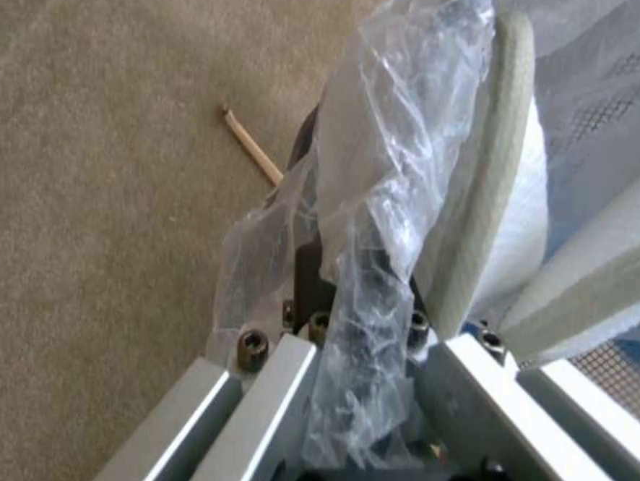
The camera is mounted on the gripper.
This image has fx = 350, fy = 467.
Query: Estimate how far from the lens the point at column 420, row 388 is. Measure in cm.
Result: Around 10.2 cm.
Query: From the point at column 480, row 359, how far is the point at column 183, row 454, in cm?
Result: Around 6.8 cm.
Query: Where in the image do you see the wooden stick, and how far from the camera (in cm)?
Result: column 251, row 144, 55.3 cm
